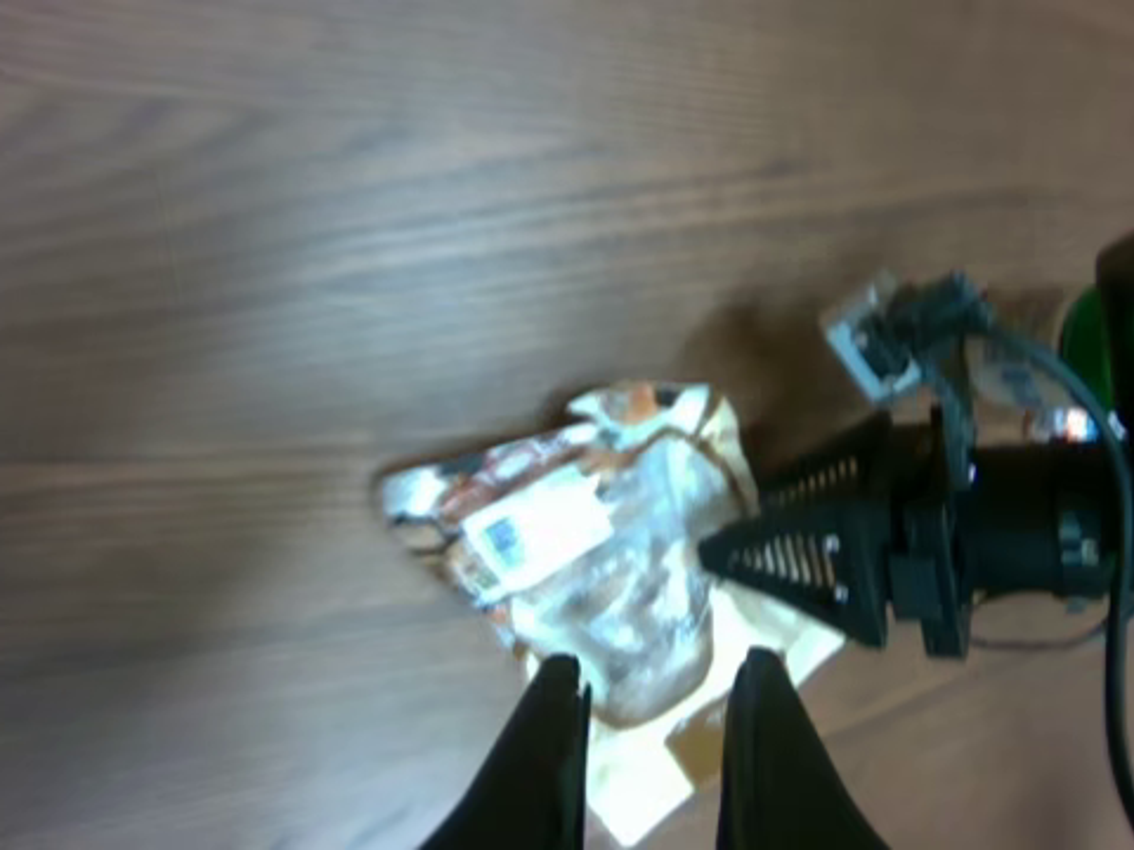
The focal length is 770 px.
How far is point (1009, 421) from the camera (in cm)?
44.6
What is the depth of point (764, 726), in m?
0.08
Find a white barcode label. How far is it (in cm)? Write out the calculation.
Position in the image: (544, 522)
Endpoints: (483, 558), (599, 500)
Size in pixels = sqrt((599 - 483)^2 + (558 - 500)^2) = 130 px
True size: about 5.0 cm
Depth = focal length * true size / size in pixels = 770 * 5.0 / 130 = 29.6 cm
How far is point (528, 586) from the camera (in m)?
0.31
